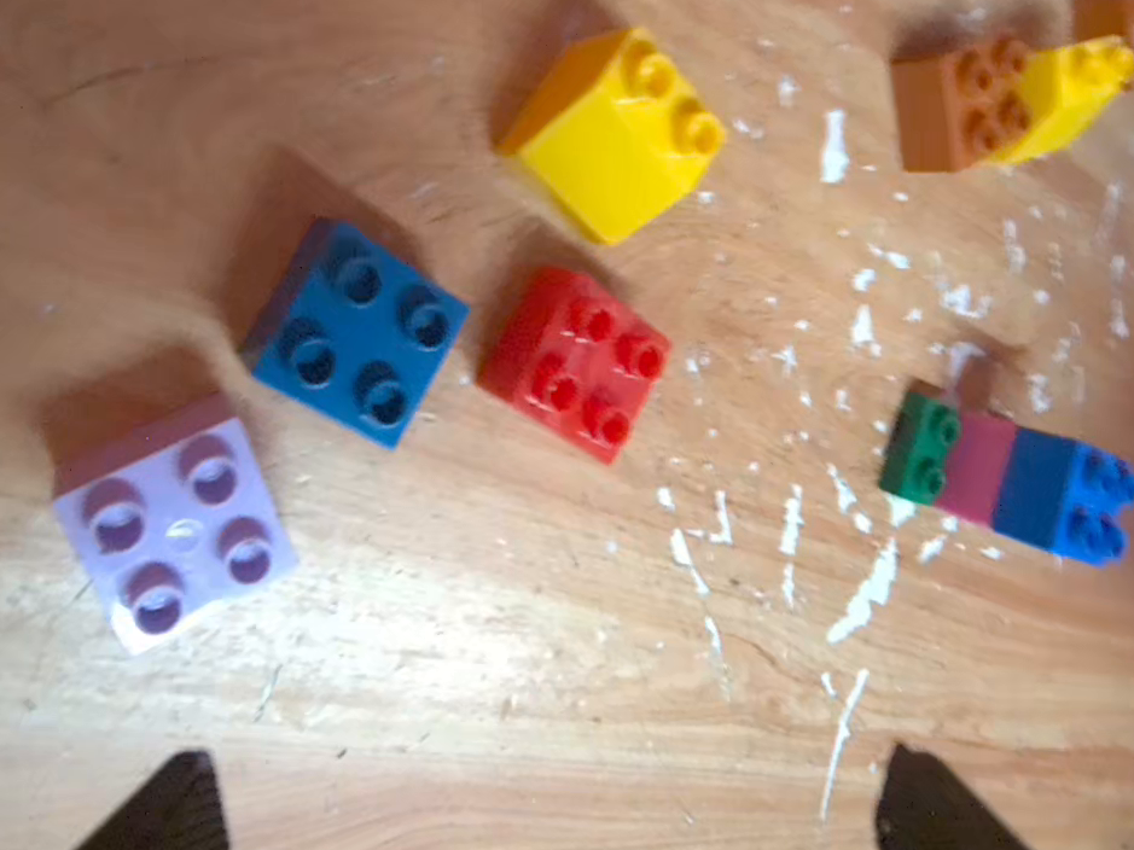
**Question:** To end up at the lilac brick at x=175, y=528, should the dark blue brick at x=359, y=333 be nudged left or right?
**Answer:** left

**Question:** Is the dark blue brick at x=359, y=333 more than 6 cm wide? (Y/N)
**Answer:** N

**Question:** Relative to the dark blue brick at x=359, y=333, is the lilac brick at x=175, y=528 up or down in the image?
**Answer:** down

